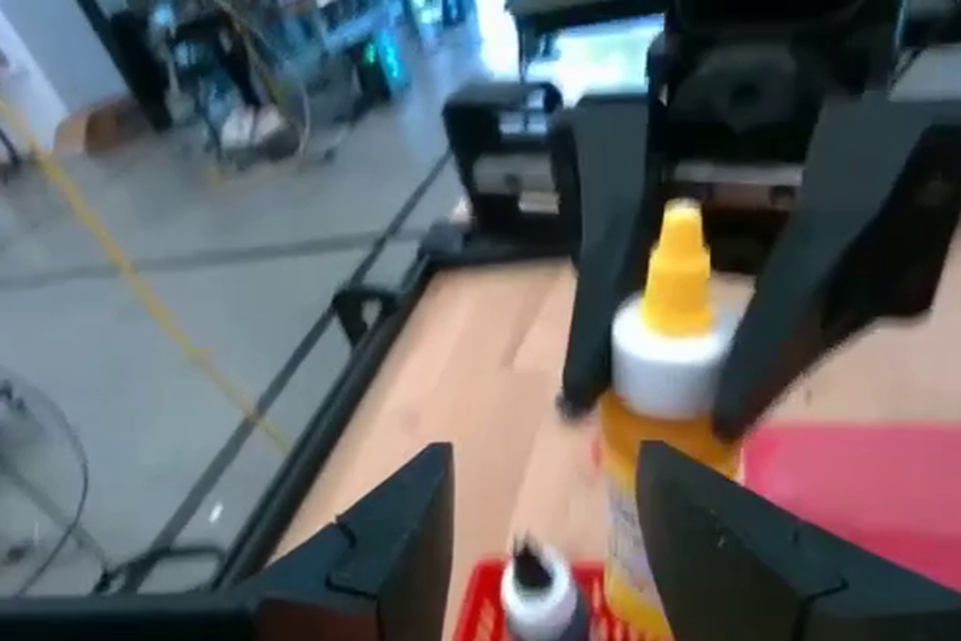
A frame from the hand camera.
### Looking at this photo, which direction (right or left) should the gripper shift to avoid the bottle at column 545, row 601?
left

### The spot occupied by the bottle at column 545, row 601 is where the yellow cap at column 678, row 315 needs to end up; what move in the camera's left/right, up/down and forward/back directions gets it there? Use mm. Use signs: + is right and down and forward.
[-14, 97, 109]

